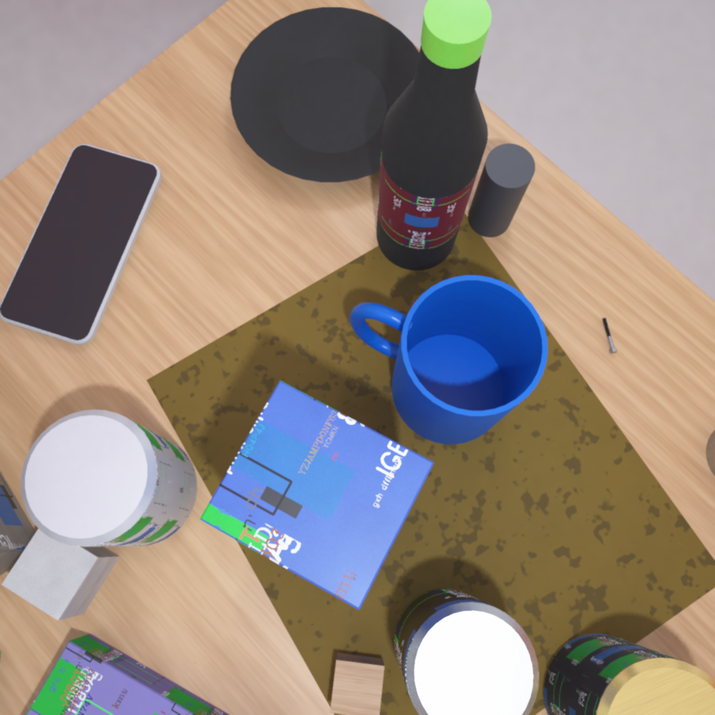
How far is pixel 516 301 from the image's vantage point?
1.355ft

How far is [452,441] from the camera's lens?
1.597 feet

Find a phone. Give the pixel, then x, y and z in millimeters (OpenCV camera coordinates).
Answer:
(81,244), at (-205, -83, 530)

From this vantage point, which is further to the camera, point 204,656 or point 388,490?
point 204,656

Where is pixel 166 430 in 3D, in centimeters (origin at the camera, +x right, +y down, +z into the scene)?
(-13.5, 5.2, 50.3)

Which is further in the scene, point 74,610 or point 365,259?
point 365,259

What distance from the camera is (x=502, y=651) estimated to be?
1.156ft

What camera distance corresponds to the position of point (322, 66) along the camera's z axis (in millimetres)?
573

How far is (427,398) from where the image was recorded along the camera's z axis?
39.5 centimetres

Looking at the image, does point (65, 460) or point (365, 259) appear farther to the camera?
point (365, 259)

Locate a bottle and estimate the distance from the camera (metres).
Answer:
[434, 139], 0.377 metres

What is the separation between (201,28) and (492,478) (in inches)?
16.86

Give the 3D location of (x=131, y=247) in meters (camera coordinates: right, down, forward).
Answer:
(-0.169, -0.083, 0.535)

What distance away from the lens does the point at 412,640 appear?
35.7cm

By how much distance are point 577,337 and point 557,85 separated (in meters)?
1.09

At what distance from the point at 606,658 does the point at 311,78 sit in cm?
46.2

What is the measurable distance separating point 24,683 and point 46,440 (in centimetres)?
18.5

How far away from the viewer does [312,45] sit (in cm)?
57.3

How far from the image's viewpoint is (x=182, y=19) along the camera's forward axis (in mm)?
1478
